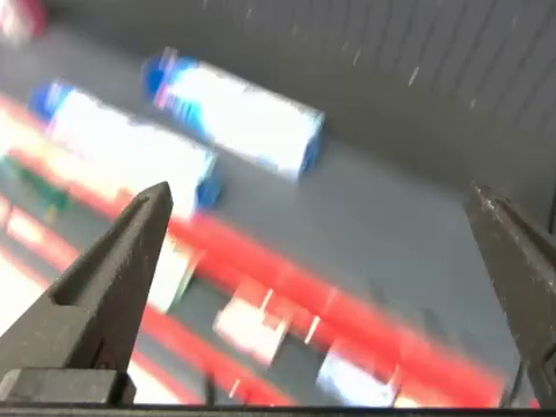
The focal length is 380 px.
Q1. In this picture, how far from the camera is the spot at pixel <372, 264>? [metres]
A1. Roughly 0.286 metres from the viewpoint.

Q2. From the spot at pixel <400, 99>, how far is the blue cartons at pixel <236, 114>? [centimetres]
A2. approx 18.9 centimetres

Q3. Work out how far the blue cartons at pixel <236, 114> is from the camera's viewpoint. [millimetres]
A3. 360 millimetres, roughly.

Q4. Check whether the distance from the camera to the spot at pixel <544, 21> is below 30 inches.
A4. yep

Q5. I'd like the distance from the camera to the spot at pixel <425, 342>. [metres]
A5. Close to 0.254 metres.

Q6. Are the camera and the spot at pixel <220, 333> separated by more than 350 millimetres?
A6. yep

